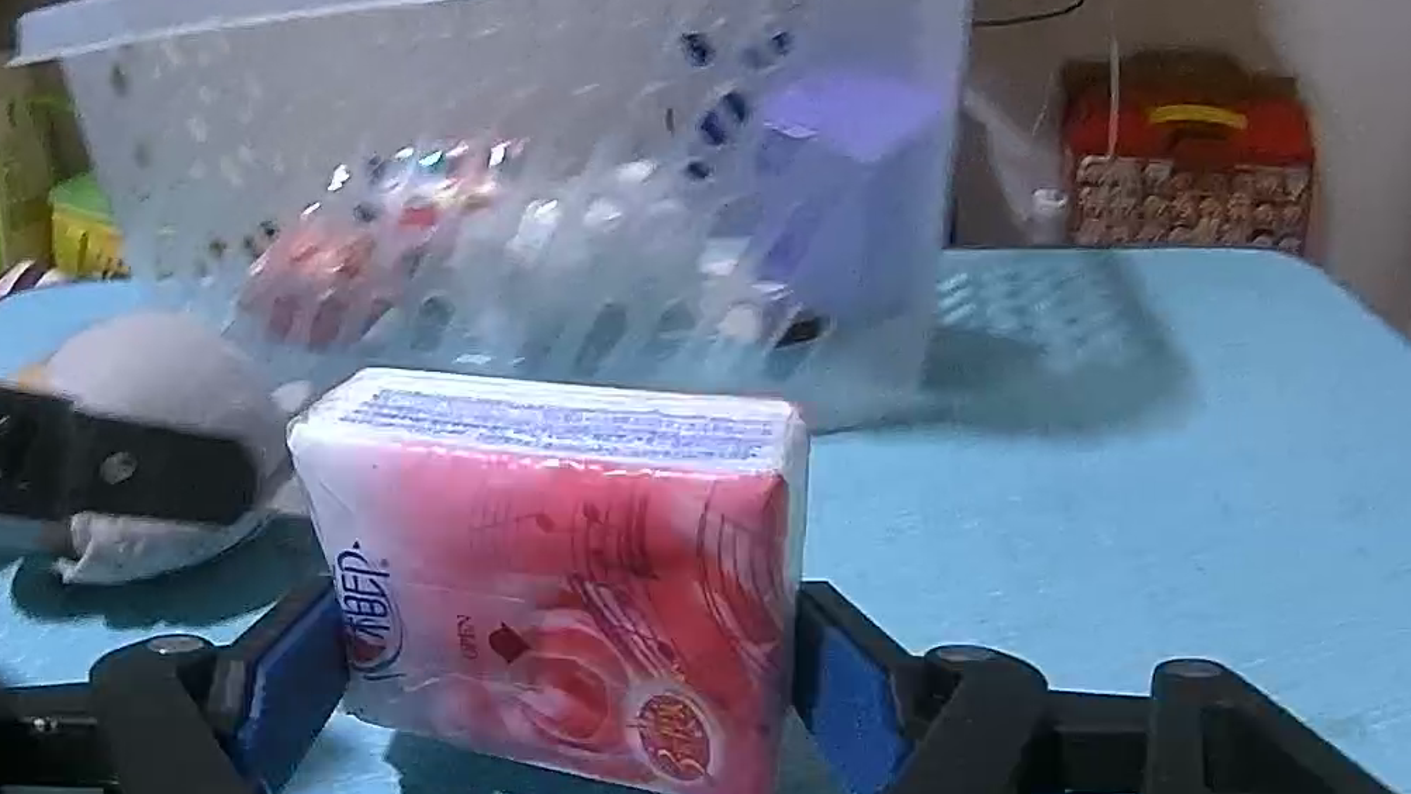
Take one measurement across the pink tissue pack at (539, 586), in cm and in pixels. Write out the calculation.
Physical size ≈ 5.0 cm
Edge pixels: (525, 762), (556, 383)
Apparent size = √((556 - 525)² + (762 - 383)²) = 380 px
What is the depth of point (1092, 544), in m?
0.200
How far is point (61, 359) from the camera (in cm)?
21.2
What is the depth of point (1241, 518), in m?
0.198
